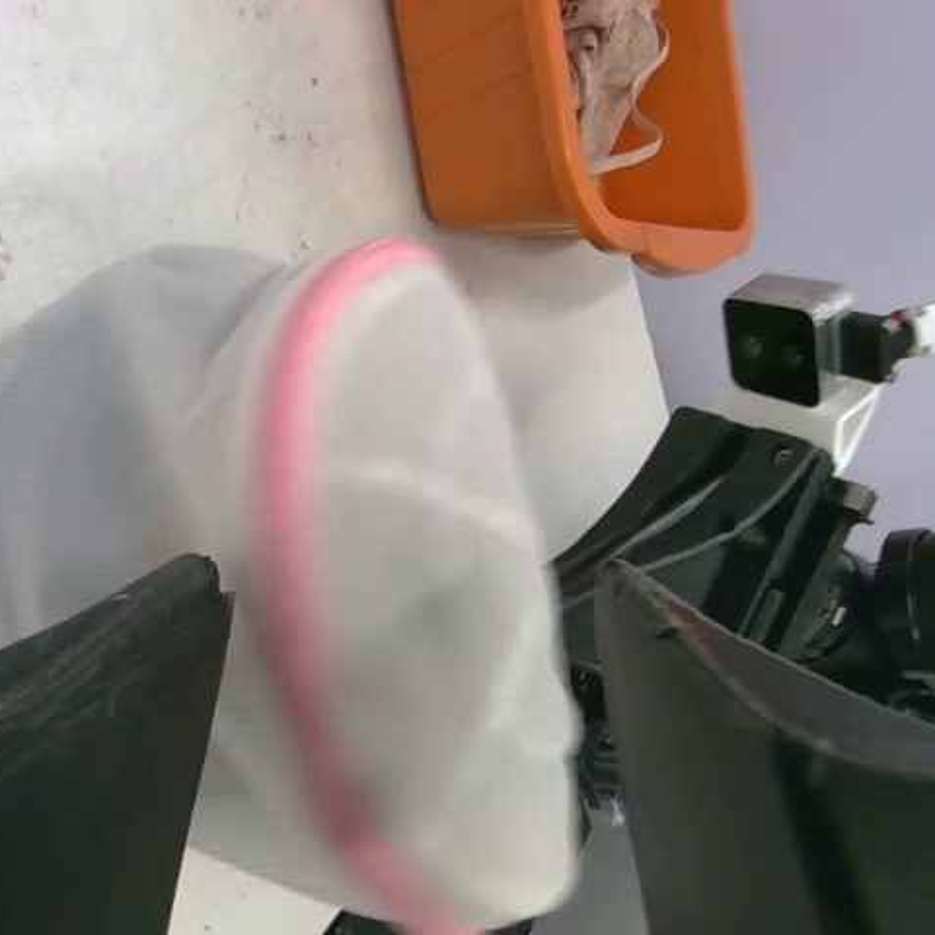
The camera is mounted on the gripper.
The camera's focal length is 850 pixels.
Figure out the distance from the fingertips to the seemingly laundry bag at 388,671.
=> 0.7 in
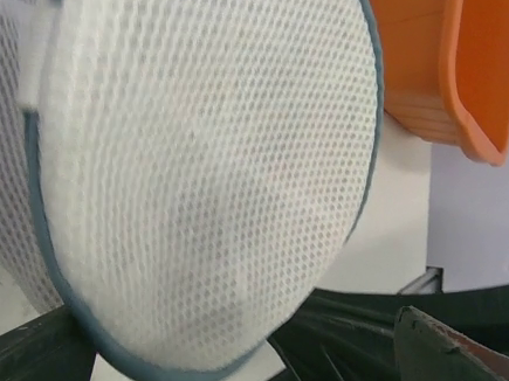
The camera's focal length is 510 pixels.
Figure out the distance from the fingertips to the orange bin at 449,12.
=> 15.1 in
